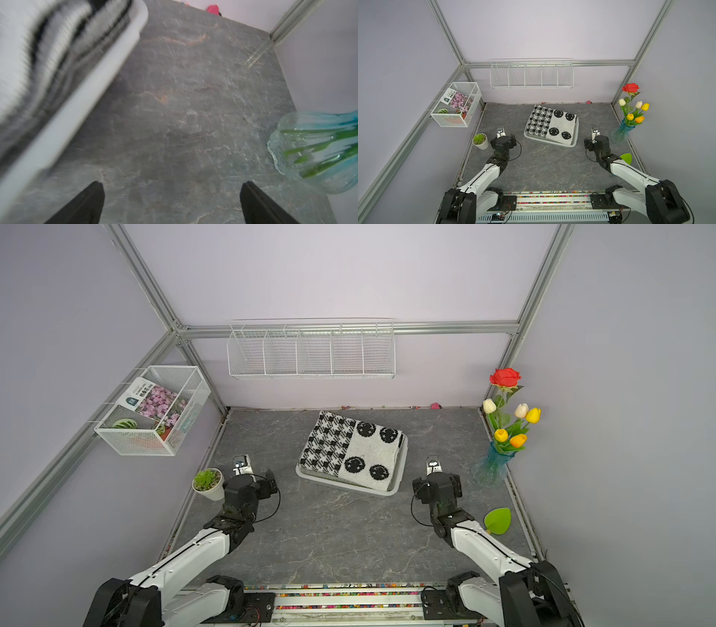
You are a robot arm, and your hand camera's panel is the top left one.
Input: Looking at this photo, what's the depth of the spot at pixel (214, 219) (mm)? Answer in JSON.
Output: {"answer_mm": 204}
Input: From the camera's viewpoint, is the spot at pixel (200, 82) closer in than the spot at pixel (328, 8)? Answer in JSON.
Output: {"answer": true}
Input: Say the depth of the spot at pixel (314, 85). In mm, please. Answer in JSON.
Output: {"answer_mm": 392}
